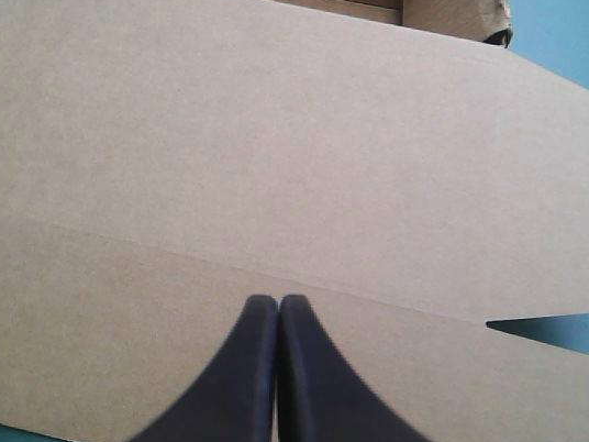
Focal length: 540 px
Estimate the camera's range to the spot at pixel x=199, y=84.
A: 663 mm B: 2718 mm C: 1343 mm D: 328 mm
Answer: D: 328 mm
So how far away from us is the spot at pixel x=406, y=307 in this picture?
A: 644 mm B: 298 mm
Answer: B: 298 mm
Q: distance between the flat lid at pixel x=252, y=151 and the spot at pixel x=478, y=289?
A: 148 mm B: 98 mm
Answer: A: 148 mm
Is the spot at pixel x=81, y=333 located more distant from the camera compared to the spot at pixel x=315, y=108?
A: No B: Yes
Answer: A: No
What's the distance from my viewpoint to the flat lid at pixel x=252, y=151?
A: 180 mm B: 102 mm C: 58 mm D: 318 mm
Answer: D: 318 mm
